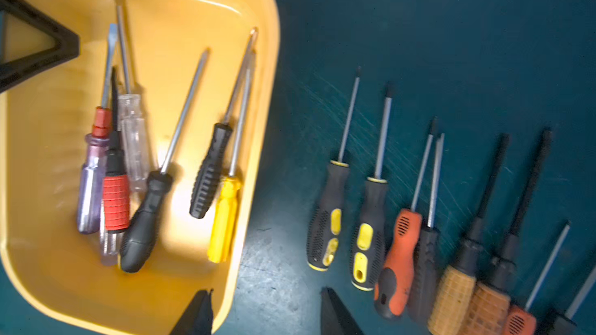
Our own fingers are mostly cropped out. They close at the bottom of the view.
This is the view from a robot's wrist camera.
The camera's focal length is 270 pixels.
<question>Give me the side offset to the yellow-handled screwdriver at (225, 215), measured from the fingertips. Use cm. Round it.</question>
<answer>For the yellow-handled screwdriver at (225, 215): 3 cm left.</answer>
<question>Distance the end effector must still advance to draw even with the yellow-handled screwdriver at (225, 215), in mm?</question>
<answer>118 mm along the approach axis.</answer>
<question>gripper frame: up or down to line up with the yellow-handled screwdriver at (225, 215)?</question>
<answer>The gripper should go down.</answer>
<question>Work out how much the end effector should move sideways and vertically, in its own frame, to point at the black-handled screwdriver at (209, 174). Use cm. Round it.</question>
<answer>You'd move 4 cm left and 2 cm down.</answer>
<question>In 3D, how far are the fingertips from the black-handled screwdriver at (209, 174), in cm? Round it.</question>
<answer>Around 14 cm to the black-handled screwdriver at (209, 174).</answer>
